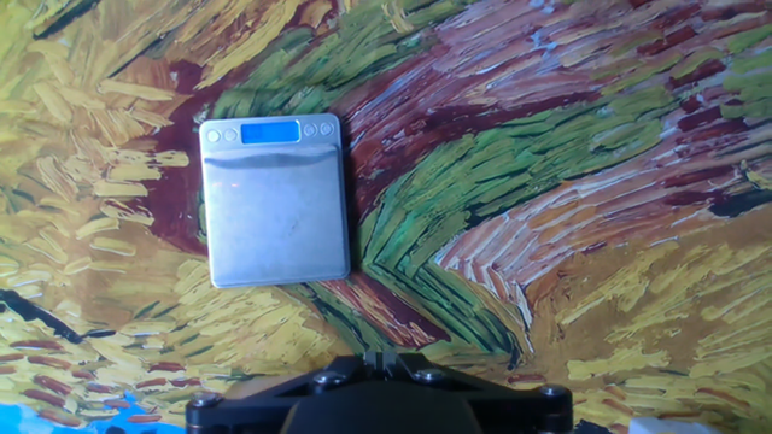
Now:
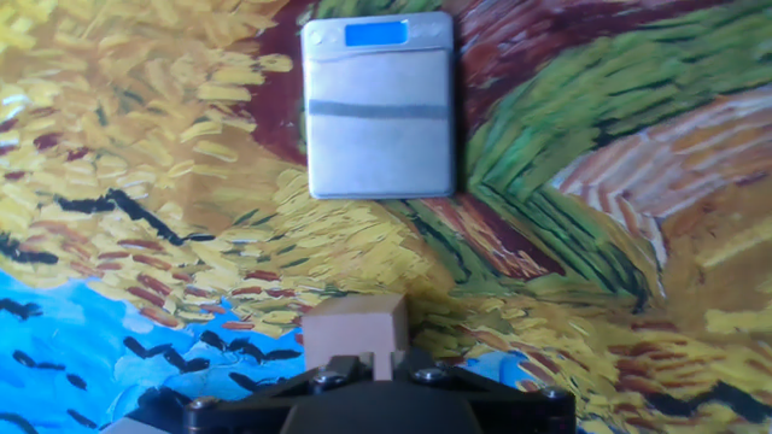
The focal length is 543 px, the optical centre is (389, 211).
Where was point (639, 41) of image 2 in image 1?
[498, 137]
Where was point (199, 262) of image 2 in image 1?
[100, 358]
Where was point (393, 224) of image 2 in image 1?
[295, 306]
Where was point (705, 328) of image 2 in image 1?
[567, 376]
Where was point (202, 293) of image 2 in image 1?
[104, 389]
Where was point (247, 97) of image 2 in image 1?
[144, 192]
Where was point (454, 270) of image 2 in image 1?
[353, 345]
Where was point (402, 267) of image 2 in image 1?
[305, 346]
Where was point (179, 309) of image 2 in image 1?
[80, 407]
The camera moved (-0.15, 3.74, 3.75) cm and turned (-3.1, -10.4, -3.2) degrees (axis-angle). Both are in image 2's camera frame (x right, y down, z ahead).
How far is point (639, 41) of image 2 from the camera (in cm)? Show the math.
In image 1: (498, 137)
Lens distortion: small
With the camera's turn undone = (498, 137) rotated by (3.1, 10.4, 3.2) degrees = (612, 111)
Shift in y = 111 - 41 = 70 px
Pixels from centre = 111 - 211 = -100 px
Depth = (focal length · move down - pixels from centre · move ahead) / shift = (543 · 3.74 - (-100) · 3.75) / 70 = (2030.82 - (-375)) / 70 = 2405.82 / 70 = 34.4 cm
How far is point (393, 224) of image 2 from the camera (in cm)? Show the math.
In image 1: (295, 306)
Lens distortion: small
With the camera's turn undone = (295, 306) rotated by (3.1, 10.4, 3.2) degrees = (391, 272)
Shift in y = 272 - 224 = 48 px
Pixels from centre = 272 - 211 = 61 px
Depth = (focal length · move down - pixels from centre · move ahead) / shift = (543 · 3.74 - 61 · 3.75) / 48 = (2030.82 - 228.75) / 48 = 1802.07 / 48 = 37.5 cm
